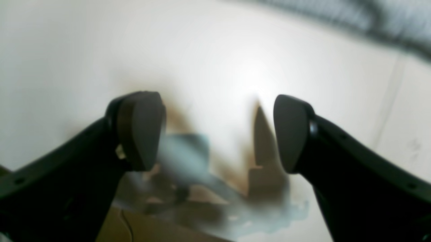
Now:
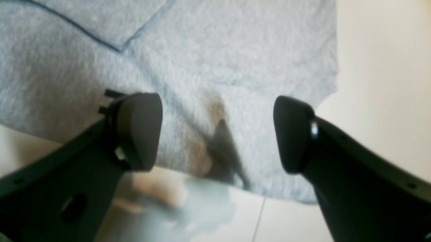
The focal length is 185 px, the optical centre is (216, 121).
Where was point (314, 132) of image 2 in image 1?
on the gripper
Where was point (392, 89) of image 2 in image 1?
out of view
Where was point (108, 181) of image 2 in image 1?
on the gripper
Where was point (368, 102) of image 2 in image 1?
out of view
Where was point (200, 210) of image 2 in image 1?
[322, 77]
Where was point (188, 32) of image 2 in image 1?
out of view
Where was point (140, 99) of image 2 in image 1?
on the gripper
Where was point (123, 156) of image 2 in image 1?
on the gripper
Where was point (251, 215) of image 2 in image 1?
[396, 94]
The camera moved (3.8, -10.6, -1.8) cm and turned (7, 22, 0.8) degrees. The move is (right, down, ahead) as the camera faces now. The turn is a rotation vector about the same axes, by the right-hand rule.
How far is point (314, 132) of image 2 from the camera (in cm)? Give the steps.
Match in image 1: it moves with the camera, so can't triangulate
Estimated depth: about 7.0 cm
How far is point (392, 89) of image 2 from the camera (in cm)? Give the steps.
Match in image 1: out of view, so can't triangulate
Estimated depth: about 28.4 cm
